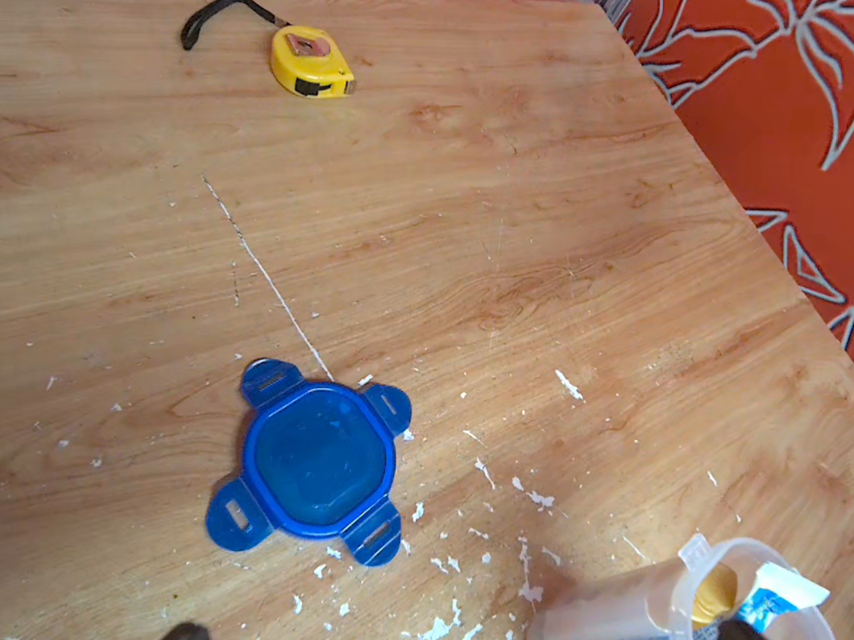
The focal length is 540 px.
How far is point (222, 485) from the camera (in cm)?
28.9
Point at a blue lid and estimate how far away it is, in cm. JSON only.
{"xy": [311, 485], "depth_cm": 29.9}
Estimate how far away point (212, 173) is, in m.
0.369
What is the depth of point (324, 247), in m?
0.381
